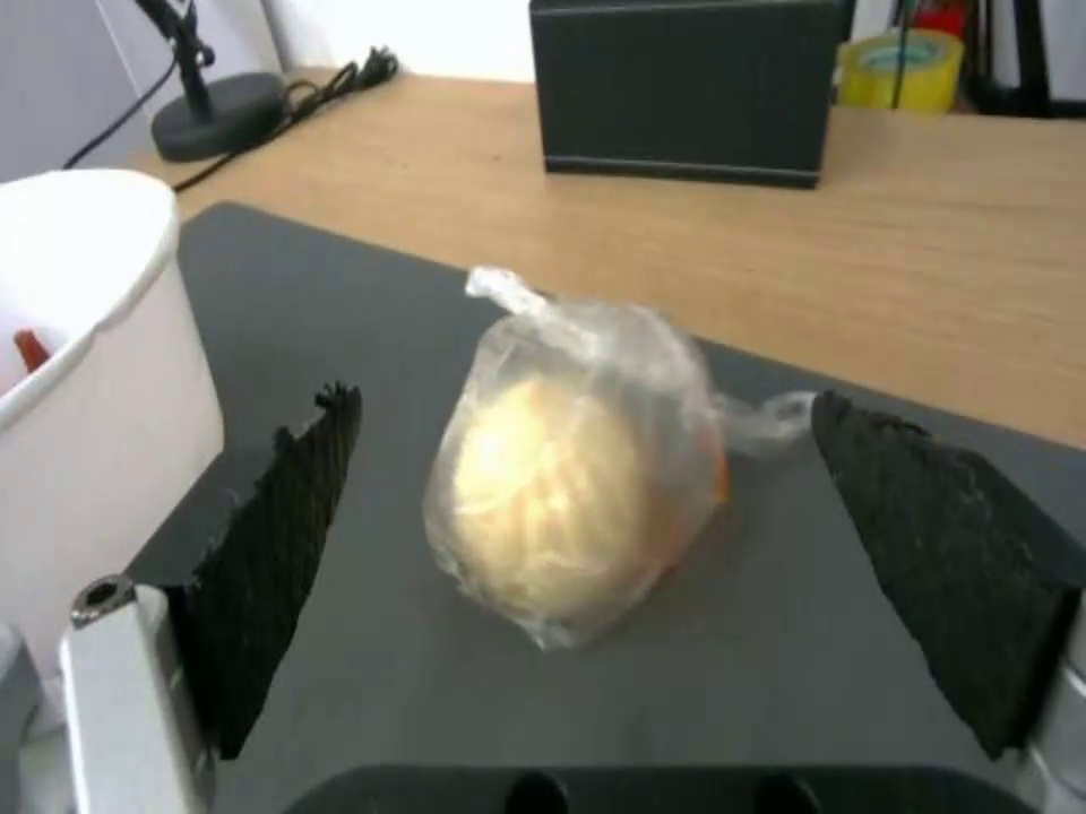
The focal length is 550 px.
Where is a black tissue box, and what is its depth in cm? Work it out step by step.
Pixel: (673, 88)
Endpoints: (537, 93), (830, 93)
Size in pixels = 830 − 537 = 293 px
Actual size ≈ 19.6 cm
Depth = focal length × actual size / size in pixels = 550 × 19.6 / 293 = 36.8 cm
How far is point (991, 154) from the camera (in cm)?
35.6
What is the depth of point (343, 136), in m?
0.552
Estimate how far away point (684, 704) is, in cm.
17.7
